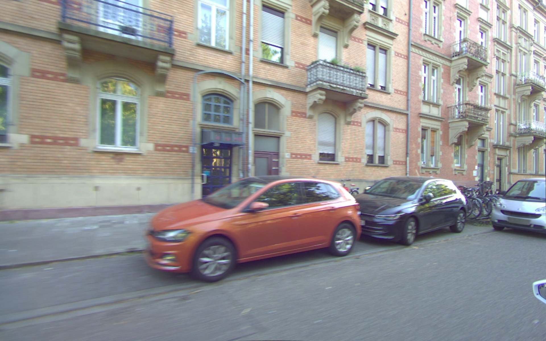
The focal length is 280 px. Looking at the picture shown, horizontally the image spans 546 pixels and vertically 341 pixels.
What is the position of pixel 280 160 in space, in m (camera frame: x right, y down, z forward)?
(0.20, -0.48, 11.20)

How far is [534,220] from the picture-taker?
7.41 m

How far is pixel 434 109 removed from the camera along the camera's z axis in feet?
55.0

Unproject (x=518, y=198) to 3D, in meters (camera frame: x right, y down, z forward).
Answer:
(6.83, 0.71, 7.85)

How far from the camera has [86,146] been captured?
7.78 m

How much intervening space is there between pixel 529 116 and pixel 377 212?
27015 mm

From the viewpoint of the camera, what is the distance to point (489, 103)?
20157 mm

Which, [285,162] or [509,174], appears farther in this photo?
[509,174]

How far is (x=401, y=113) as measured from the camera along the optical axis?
15.1m

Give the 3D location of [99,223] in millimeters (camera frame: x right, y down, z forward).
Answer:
(-4331, 1204, 6912)

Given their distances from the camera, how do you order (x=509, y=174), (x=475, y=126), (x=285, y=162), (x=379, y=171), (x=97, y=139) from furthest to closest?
1. (x=509, y=174)
2. (x=475, y=126)
3. (x=379, y=171)
4. (x=285, y=162)
5. (x=97, y=139)

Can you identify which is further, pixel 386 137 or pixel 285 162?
pixel 386 137

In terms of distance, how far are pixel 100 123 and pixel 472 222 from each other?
39.6 feet

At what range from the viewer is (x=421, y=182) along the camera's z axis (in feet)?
23.3

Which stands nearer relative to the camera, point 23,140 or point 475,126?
point 23,140

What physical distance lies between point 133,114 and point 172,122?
1.30 metres

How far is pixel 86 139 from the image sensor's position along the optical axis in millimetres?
7808

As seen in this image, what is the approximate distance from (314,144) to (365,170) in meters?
3.38

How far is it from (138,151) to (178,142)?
1222 millimetres

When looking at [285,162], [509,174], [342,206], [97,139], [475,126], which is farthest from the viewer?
[509,174]

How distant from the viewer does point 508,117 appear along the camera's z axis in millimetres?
21585

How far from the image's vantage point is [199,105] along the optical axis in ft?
31.5

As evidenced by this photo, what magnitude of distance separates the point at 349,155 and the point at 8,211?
11.9 meters
